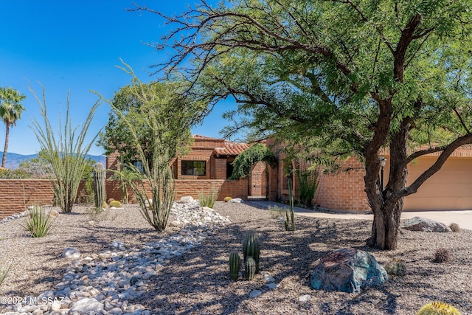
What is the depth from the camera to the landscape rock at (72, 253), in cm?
569.5
